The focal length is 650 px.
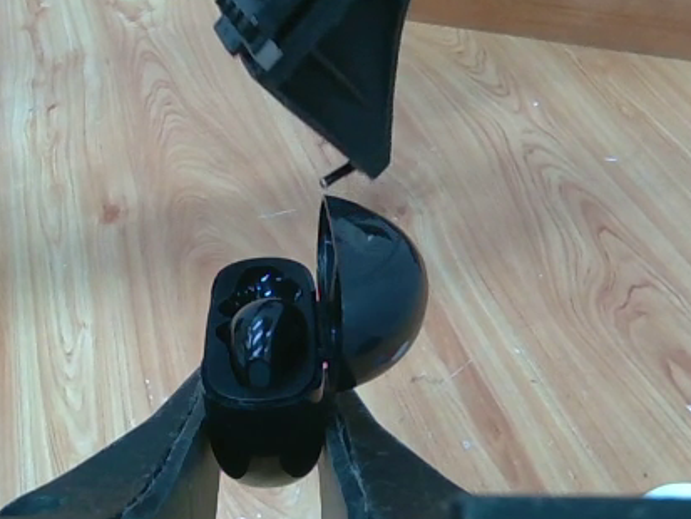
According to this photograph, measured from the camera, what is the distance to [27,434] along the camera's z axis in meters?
0.30

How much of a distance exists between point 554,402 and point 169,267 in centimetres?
21.5

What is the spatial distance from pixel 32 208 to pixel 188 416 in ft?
1.13

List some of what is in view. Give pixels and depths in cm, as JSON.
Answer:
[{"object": "black charging case", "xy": [266, 404], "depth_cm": 9.9}]

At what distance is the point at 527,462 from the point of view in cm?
28.3

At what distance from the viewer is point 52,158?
43.2cm

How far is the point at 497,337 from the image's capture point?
325mm

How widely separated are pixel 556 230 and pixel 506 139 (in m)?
0.08

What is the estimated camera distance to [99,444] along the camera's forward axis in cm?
29.7

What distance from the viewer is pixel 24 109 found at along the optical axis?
469 mm

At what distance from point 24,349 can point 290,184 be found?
0.18 m

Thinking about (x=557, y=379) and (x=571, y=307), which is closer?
(x=557, y=379)

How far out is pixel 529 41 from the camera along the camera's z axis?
0.48m

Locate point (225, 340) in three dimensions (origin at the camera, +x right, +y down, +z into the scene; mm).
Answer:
(-21, 14, 112)

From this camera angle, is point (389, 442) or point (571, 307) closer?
point (389, 442)

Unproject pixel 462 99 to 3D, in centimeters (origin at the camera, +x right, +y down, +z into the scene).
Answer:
(7.7, -10.5, 44.4)

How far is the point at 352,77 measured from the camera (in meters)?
0.28

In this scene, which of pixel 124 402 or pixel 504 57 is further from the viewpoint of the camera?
pixel 504 57
